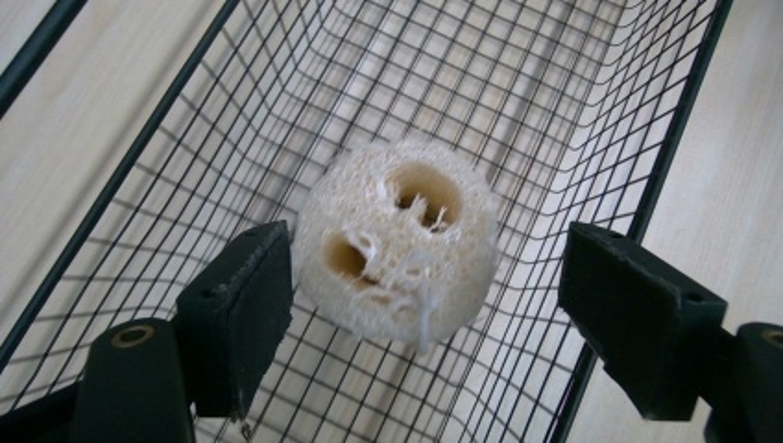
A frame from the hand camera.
The basket at column 551, row 85 is fixed. To meet it, should the pale loofah sponge go farther from the camera or closer to the camera? Reply with one of those two words.
Answer: farther
Which way, left or right, should the basket at column 551, row 85 be dragged across the image to reach the pale loofah sponge?
Answer: left
Is the pale loofah sponge over 28 mm wide? Return a boolean.
Answer: True
quick one: in the image, would the pale loofah sponge go down or up to get to the basket at column 551, row 85?
Answer: up
